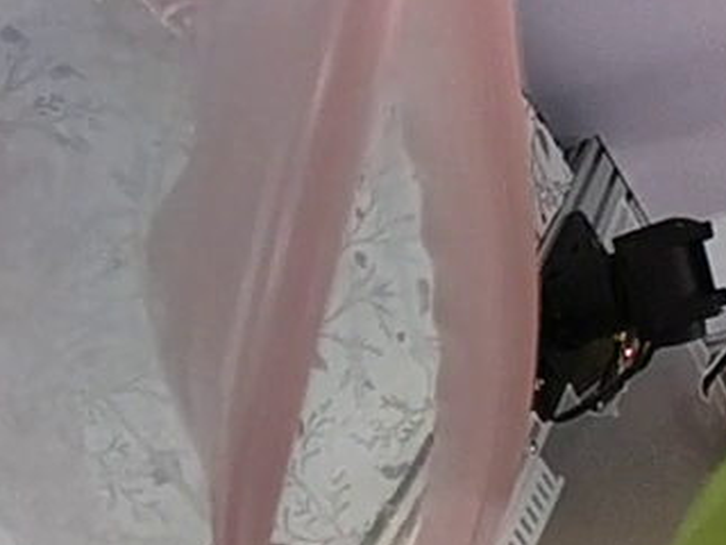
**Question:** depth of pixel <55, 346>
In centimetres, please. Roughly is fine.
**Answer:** About 31 centimetres.

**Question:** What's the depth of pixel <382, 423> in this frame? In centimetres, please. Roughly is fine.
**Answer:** About 45 centimetres.

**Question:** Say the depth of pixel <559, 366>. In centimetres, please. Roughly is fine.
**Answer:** About 59 centimetres.

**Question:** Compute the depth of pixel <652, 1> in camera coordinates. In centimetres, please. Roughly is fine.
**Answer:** About 64 centimetres.

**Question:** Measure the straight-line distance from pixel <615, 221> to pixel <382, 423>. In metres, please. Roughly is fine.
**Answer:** About 0.40 metres.

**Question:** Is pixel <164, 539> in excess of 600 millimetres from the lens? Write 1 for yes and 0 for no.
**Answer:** 0

